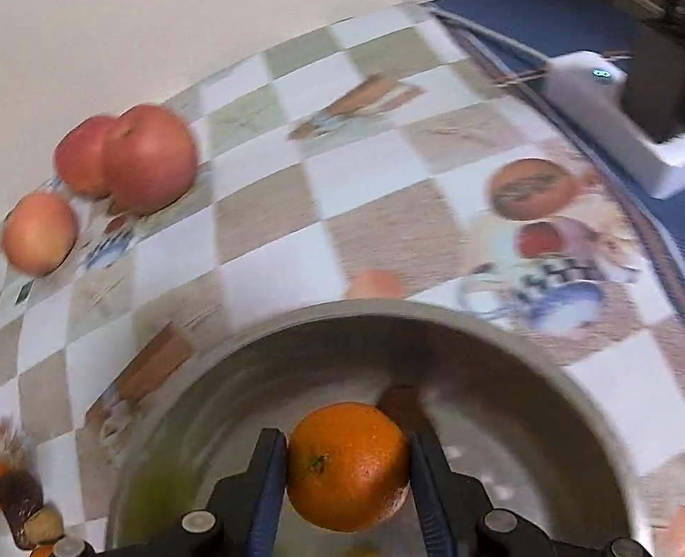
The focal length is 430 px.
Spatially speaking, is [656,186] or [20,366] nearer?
[656,186]

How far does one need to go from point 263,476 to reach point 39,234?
30.6 cm

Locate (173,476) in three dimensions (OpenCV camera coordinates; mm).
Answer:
(-83, 94, 182)

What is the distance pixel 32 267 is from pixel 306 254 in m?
0.246

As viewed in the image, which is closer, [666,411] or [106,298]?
[666,411]

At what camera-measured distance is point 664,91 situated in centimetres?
16.5

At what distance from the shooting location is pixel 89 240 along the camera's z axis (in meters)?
0.321

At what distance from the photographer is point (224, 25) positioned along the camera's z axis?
0.351 meters

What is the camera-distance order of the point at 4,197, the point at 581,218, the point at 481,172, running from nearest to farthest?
the point at 581,218 < the point at 481,172 < the point at 4,197

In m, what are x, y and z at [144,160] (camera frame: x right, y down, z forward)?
(-0.133, -0.083, 0.263)

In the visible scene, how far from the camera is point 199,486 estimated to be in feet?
0.615

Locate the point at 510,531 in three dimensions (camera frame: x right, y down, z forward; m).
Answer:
(0.033, 0.049, 0.069)

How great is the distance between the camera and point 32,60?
11.83 inches

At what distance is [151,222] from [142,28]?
20.3cm

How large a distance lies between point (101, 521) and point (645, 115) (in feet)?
1.281

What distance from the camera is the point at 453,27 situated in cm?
32.5

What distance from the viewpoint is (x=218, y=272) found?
0.802 ft

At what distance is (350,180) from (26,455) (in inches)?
11.61

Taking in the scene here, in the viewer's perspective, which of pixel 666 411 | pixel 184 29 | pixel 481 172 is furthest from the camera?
pixel 184 29

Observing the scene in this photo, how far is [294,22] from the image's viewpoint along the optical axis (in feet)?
1.206

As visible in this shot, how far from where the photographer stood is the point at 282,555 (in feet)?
0.542

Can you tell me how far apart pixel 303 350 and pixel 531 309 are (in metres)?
0.109
